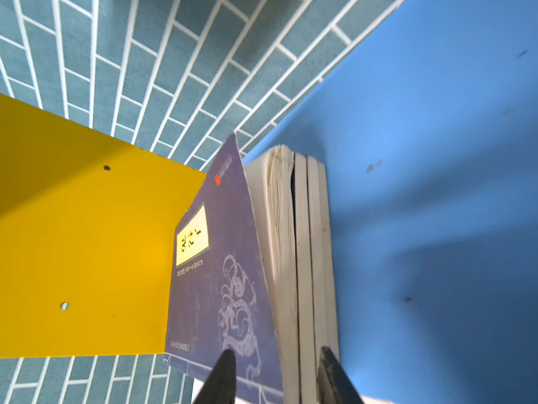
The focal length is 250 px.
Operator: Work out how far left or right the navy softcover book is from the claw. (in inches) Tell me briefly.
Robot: 1.2 inches left, roughly.
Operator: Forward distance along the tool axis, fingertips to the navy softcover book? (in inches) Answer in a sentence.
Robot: The navy softcover book is 2.0 inches ahead.
